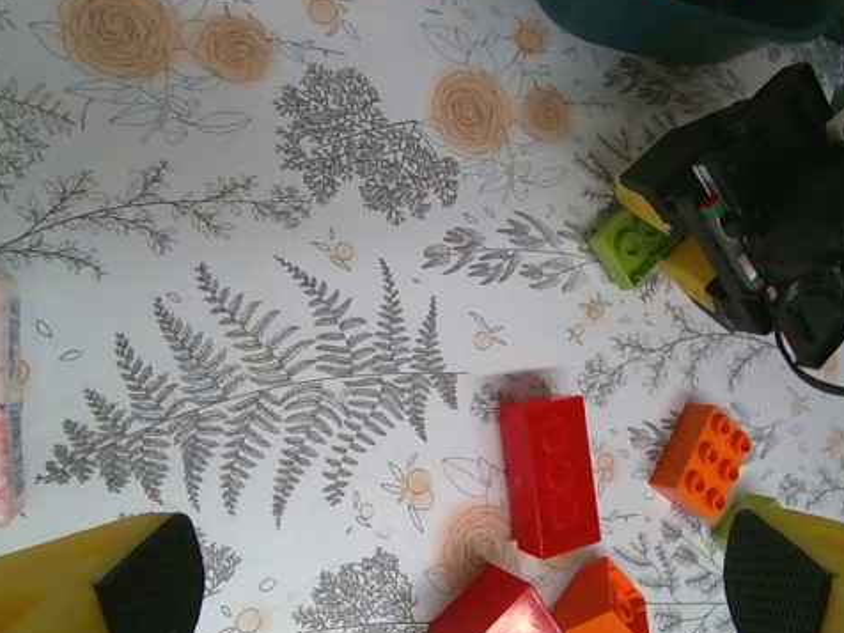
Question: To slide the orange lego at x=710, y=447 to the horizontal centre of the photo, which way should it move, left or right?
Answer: left

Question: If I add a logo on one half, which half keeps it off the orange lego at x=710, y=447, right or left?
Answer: left

